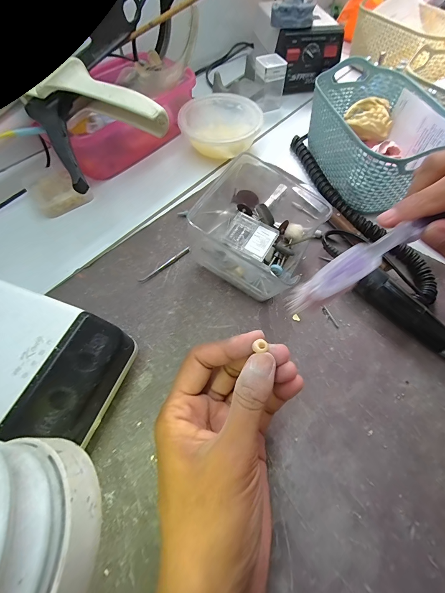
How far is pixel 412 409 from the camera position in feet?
0.70

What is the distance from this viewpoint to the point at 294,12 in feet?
1.08

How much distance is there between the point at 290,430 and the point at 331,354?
0.07 metres

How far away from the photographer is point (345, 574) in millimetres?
178

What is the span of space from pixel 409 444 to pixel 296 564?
109mm

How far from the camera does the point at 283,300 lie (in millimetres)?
256

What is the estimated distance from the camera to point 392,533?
0.18 m

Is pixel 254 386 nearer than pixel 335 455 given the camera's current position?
Yes

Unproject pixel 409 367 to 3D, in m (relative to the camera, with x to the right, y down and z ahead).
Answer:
(0.158, 0.058, 0.228)

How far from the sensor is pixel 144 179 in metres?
0.33

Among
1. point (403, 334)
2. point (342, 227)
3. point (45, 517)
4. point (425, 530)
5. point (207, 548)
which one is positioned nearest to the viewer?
point (45, 517)

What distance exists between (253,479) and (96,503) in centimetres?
7.2

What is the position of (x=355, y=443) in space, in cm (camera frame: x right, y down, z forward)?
(9.8, 10.5, 20.7)

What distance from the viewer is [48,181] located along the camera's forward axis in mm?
313

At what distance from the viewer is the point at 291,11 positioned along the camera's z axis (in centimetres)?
32.7

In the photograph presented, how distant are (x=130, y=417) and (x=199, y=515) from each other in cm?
10.2

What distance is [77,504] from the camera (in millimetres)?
97

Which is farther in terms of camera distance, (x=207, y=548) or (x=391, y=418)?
(x=391, y=418)

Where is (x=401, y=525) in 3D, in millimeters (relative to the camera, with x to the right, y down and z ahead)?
(117, 146, 186)

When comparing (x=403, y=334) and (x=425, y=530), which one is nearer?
(x=425, y=530)

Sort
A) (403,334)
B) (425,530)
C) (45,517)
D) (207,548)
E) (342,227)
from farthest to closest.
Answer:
(342,227)
(403,334)
(425,530)
(207,548)
(45,517)

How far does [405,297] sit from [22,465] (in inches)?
10.24

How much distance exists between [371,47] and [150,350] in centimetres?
57.8
